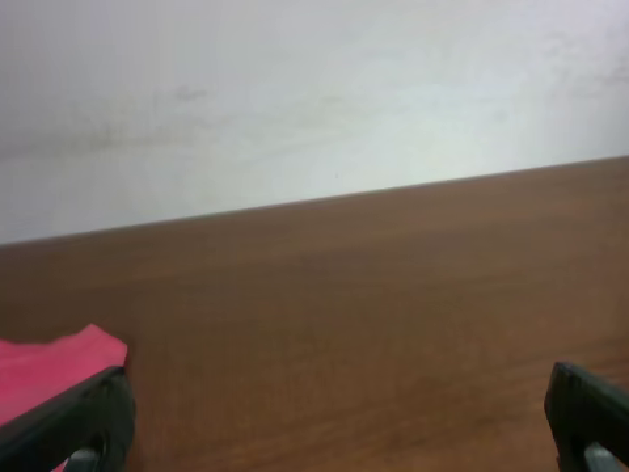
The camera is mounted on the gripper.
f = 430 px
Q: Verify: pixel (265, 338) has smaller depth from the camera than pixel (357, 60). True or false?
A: true
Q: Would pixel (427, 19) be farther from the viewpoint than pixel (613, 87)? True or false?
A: false
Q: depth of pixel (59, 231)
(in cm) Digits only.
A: 60.5
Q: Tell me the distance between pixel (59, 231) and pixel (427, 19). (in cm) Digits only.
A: 57.7
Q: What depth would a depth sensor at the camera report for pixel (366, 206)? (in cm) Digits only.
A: 61.0
